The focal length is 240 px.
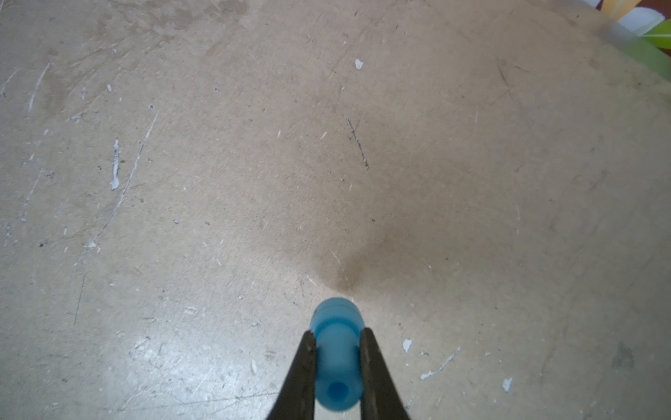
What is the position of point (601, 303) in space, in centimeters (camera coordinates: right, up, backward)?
(18.1, -6.0, -15.9)

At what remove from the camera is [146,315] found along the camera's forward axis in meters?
0.133

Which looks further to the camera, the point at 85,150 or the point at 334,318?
the point at 85,150

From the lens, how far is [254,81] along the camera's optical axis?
141 millimetres

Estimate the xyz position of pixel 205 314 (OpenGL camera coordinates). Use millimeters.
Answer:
(-74, -56, -136)

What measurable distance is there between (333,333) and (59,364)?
0.519 ft

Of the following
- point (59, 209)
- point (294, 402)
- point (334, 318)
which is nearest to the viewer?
point (294, 402)

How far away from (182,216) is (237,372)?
0.090 m

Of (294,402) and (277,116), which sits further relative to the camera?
(277,116)

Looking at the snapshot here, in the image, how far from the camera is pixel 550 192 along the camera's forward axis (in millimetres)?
157

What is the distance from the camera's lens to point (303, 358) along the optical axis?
77mm

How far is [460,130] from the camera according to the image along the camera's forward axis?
152 mm

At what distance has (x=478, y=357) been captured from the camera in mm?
150

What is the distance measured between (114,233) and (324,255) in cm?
11.9

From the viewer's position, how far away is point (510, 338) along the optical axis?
0.500 ft

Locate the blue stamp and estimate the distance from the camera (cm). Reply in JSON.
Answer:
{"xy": [337, 363], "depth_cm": 7.9}

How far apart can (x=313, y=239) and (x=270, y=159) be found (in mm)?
52

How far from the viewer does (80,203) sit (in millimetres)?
131
